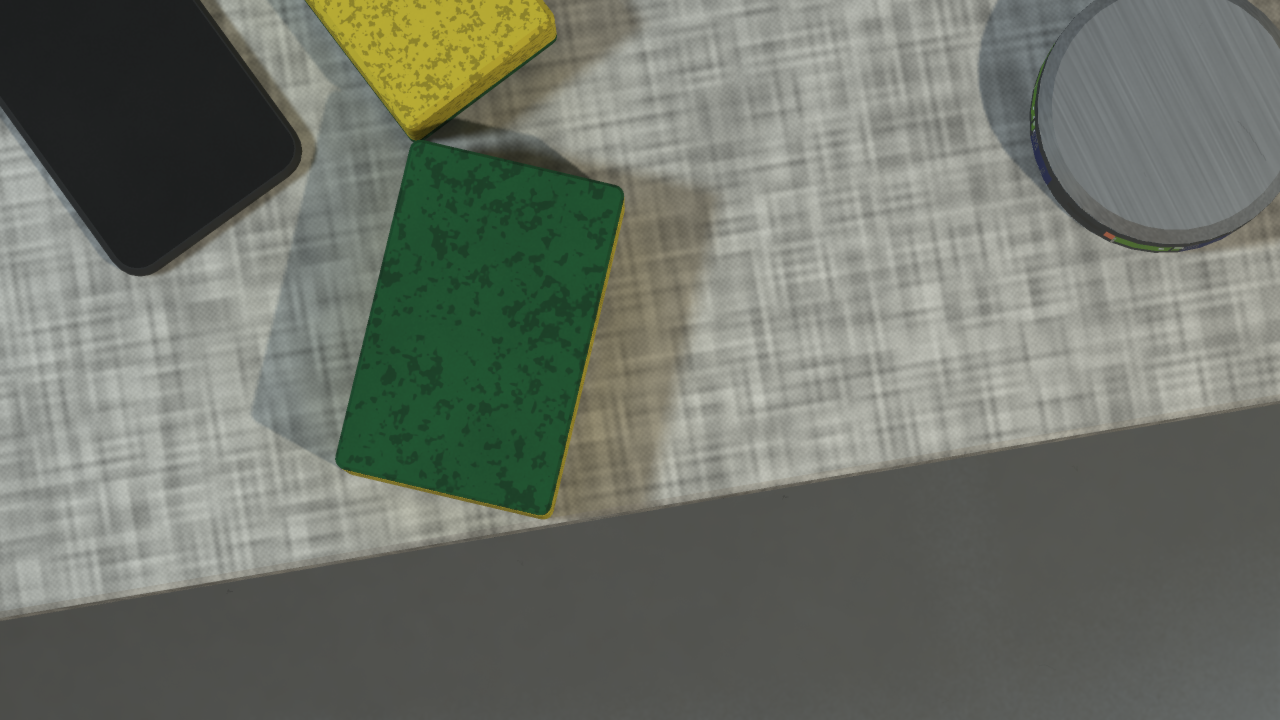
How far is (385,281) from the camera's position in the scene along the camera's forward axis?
4.024ft

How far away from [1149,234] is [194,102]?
1.009ft

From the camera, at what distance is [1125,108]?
1235 millimetres

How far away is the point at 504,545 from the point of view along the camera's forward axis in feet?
7.142

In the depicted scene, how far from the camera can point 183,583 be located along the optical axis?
1260 mm

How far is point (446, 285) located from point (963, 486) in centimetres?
98.7

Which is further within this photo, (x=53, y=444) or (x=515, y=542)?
(x=515, y=542)

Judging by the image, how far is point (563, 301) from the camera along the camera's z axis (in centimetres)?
122.6

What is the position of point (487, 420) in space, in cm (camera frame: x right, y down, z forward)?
(-4.7, 1.9, 122.3)

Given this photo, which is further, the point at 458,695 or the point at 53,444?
the point at 458,695

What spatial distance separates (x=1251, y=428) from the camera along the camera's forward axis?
7.157 ft

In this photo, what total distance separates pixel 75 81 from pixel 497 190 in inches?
5.74

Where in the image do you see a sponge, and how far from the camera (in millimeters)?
(481,329), 1225 millimeters

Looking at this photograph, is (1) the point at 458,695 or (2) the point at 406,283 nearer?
(2) the point at 406,283

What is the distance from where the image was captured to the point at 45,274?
1267mm

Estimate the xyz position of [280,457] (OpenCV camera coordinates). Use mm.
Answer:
(-115, 31, 1262)

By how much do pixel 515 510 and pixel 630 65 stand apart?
0.153m

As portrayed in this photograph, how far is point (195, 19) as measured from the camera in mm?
1265
